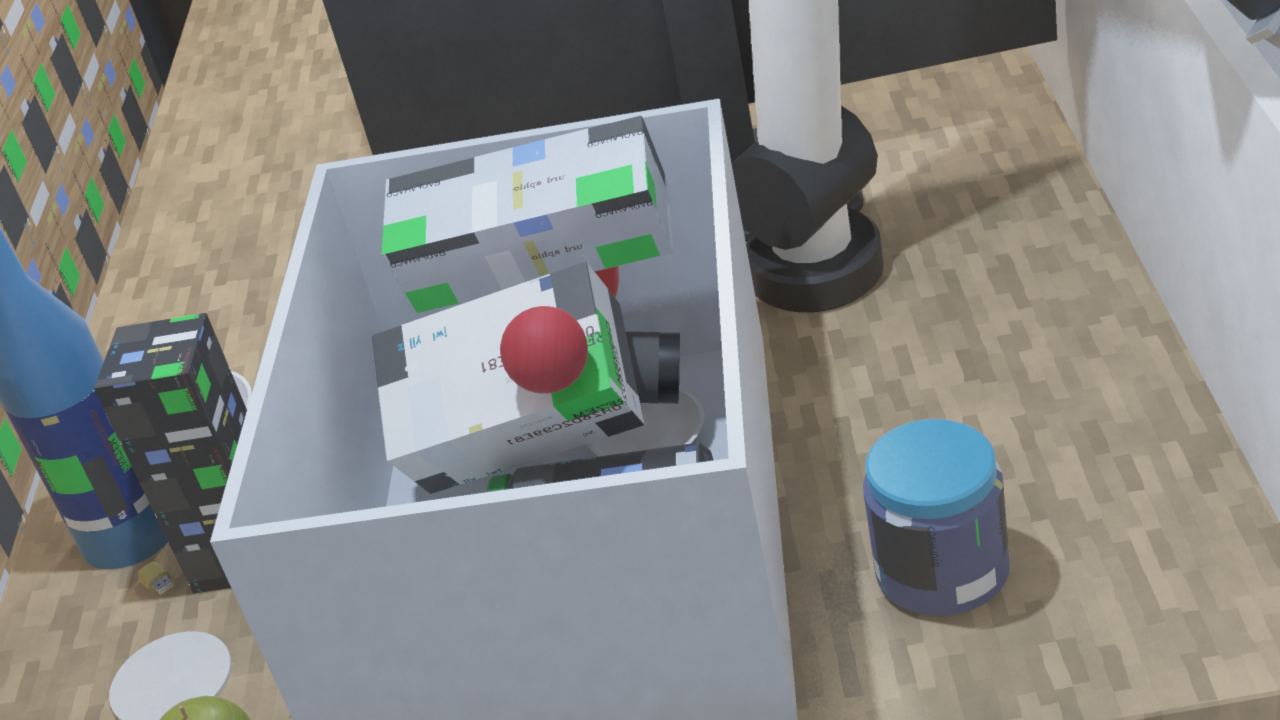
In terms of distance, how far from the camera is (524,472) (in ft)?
3.89

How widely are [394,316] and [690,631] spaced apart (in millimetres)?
453

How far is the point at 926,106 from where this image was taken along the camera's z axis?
1614mm

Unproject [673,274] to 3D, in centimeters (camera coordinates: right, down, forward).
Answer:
(2.6, -6.5, 133.3)

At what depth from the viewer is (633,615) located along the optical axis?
3.290ft

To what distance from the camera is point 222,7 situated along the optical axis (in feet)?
6.86

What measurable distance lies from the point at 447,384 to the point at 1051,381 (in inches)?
17.47

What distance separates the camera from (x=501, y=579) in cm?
98.5

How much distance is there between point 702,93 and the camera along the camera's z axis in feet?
4.81

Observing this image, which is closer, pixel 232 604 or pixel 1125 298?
pixel 232 604

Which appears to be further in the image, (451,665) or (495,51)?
(495,51)

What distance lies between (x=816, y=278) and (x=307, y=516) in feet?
1.53

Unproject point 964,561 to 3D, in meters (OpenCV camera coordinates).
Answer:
(0.202, 0.125, 1.084)

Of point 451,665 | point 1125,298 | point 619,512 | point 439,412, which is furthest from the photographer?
point 1125,298

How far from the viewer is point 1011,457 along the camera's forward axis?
122.3 cm

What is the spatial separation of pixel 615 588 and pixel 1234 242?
1.507 feet

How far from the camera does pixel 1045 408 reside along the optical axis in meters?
1.26

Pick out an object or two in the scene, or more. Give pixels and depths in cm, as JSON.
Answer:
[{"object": "box", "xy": [527, 214], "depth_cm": 117.6}]
